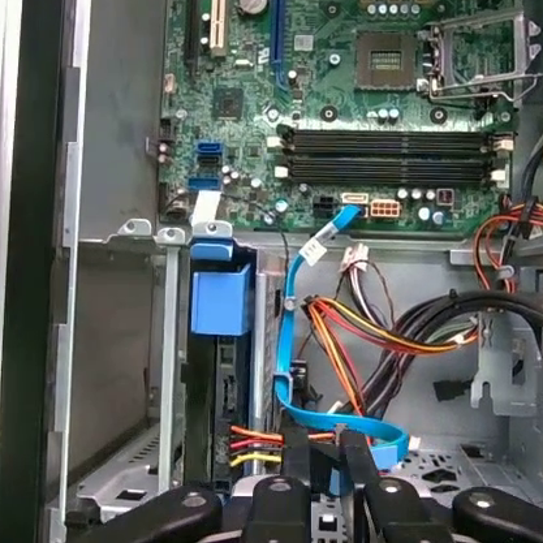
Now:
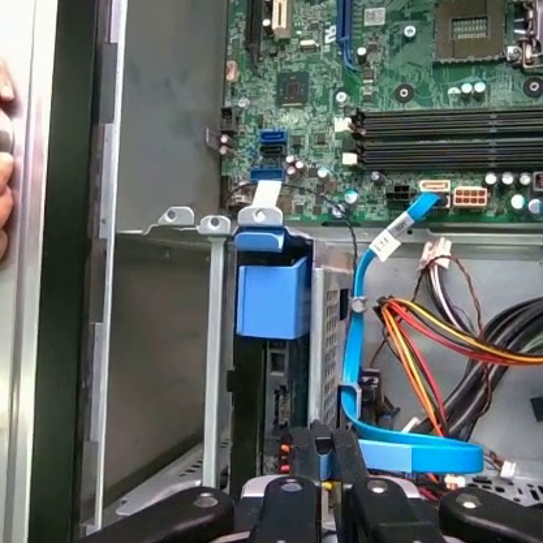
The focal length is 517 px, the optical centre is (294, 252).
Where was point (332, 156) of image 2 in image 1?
[264, 168]
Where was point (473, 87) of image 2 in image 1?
[388, 113]
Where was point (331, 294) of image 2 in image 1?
[269, 296]
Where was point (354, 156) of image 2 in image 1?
[285, 170]
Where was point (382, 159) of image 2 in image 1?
[309, 172]
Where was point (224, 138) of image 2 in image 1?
[163, 147]
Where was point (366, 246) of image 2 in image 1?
[295, 251]
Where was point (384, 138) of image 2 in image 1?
[311, 154]
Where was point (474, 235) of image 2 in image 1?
[387, 241]
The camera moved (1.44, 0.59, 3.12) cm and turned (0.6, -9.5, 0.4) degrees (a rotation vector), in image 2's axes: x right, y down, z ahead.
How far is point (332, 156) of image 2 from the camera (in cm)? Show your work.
In image 1: (264, 168)
Lens distortion: small
With the camera's turn undone = (264, 168) rotated by (-0.6, 9.5, -0.4) degrees = (349, 173)
Shift in x = 349 - 332 = 17 px
Pixels from centre = 349 - 294 = 55 px
Depth = (focal length * move right - pixels from centre * move ahead) / shift = (517 * 1.44 - 55 * 3.12) / 17 = (744.48 - 171.6) / 17 = 572.88 / 17 = 33.7 cm
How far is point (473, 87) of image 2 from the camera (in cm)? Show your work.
In image 1: (388, 113)
Lens distortion: small
With the camera's turn undone = (388, 113) rotated by (-0.6, 9.5, -0.4) degrees = (479, 112)
Shift in y = 112 - 87 = 25 px
Pixels from centre = 112 - 252 = -140 px
Depth = (focal length * move down - pixels from centre * move ahead) / shift = (517 * 0.59 - (-140) * 3.12) / 25 = (305.03 - (-436.8)) / 25 = 741.83 / 25 = 29.7 cm
